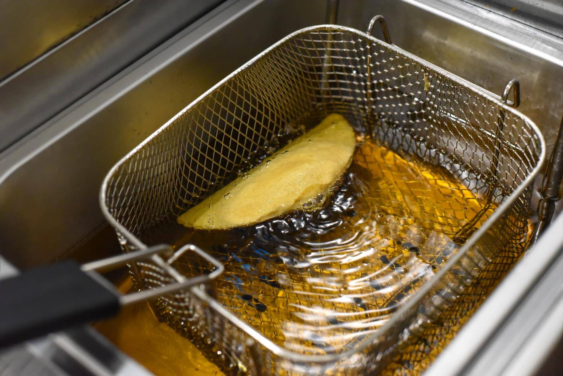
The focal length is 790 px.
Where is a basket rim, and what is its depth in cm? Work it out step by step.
Position in the image: (413, 297)
Edges: (136, 246), (545, 148)
Size in pixels = sqrt((545 - 136)**2 + (246 - 148)**2) = 421 px
Physical size ~ 27.0 cm
Depth = focal length * physical size / size in pixels = 790 * 27.0 / 421 = 50.7 cm
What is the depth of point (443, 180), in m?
0.718
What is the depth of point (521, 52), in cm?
64.7
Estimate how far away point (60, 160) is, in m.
0.614
